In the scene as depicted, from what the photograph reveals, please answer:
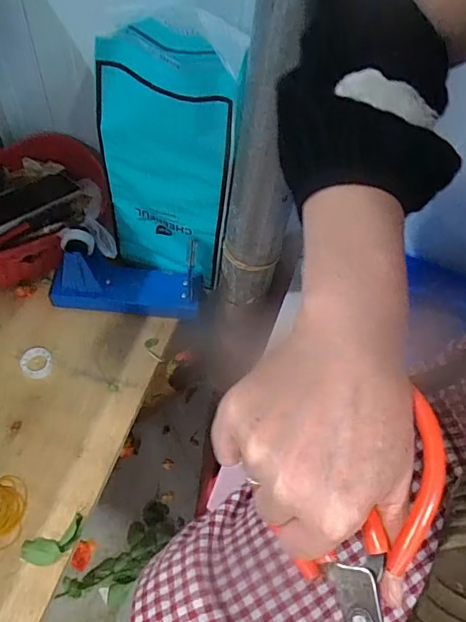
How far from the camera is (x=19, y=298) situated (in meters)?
0.65

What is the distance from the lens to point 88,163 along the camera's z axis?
2.159ft

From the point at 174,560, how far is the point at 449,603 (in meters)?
0.21

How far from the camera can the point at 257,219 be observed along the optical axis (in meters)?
0.52

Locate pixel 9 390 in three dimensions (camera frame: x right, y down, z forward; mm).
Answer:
(-278, 99, 584)

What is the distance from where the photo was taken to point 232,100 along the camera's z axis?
434 millimetres

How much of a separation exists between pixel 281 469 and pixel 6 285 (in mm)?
562

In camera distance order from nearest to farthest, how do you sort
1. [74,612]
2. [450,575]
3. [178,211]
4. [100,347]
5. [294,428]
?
[294,428] → [450,575] → [178,211] → [100,347] → [74,612]

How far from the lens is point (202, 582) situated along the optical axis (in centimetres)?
34.5

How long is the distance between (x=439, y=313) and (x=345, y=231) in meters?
0.45

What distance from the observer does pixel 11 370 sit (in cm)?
59.8

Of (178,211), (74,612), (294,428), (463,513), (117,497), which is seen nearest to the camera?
(294,428)

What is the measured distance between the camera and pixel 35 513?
1.706 feet

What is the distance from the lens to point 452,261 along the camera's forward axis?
0.60 metres

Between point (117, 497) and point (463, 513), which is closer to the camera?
point (463, 513)

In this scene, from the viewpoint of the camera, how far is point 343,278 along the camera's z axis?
0.732ft

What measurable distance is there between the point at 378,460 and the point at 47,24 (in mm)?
570

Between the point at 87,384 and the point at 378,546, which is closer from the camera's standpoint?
the point at 378,546

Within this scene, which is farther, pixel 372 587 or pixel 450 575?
pixel 450 575

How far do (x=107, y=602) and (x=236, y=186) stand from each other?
67.5cm

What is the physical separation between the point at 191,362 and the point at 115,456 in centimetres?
34.6

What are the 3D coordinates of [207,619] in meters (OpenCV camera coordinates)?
(-0.018, 0.217, 0.330)

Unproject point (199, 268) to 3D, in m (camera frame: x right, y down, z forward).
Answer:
(-0.047, -0.060, 0.660)
